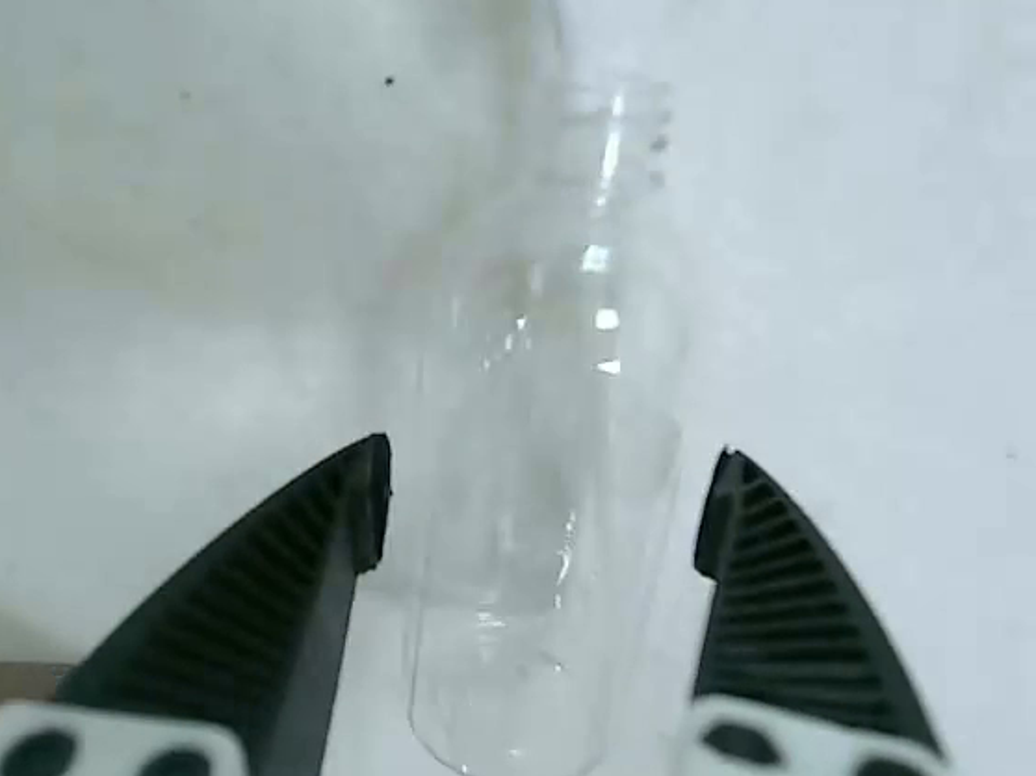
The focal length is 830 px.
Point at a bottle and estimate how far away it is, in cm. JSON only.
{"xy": [546, 439], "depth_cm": 14.9}
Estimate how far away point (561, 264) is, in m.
0.136
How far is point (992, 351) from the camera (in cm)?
14.1
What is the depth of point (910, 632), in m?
0.166
